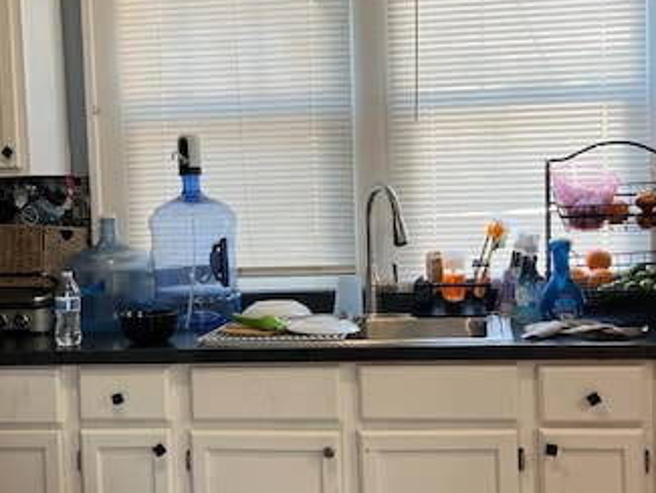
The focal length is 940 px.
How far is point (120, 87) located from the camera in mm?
3021

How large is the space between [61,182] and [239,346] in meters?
1.03

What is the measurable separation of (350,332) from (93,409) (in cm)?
68

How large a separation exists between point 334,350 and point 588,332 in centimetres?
63

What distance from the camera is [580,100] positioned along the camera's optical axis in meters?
2.84

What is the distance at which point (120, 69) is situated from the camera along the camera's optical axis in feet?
9.88

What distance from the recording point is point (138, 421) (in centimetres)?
240

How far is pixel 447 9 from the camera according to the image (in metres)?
2.87

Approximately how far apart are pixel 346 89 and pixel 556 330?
1.05 metres

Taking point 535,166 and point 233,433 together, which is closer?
point 233,433

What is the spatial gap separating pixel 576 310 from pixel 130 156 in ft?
4.84

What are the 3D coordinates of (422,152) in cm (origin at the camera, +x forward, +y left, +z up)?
(292, -29, 29)

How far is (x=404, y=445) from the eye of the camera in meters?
2.31

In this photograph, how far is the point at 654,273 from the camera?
272 centimetres

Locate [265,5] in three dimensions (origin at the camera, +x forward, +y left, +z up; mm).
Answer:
(2940, 195, 754)

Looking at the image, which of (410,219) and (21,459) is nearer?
(21,459)

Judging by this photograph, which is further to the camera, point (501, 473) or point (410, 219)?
point (410, 219)

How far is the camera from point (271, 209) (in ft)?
9.82

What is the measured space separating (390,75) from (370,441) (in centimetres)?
117

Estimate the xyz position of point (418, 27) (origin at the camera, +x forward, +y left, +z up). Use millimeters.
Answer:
(2885, -279, 673)

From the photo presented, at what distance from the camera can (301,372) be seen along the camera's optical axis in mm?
2333
